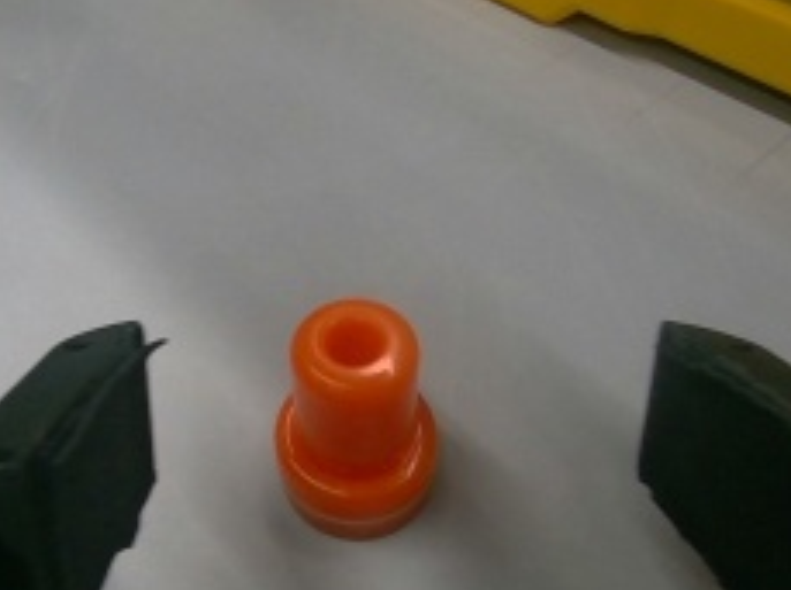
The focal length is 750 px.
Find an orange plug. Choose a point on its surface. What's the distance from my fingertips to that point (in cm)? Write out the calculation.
Where the fingertips would meet: pixel (396, 395), depth ≈ 11.2 cm
Orange plug: pixel (357, 422), depth ≈ 10.4 cm
Forward = object depth − fingertip depth = 10.4 − 11.2 = -0.8 cm
Right of the fingertips ≈ -0.6 cm
Down from the fingertips ≈ 0.3 cm
Straight-line distance = √(forward² + right² + down²) = √((-0.8)² + (-0.6)² + 0.3²) = 1.0 cm
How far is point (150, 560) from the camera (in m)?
0.122
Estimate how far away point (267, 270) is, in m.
0.161
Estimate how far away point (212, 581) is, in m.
0.120
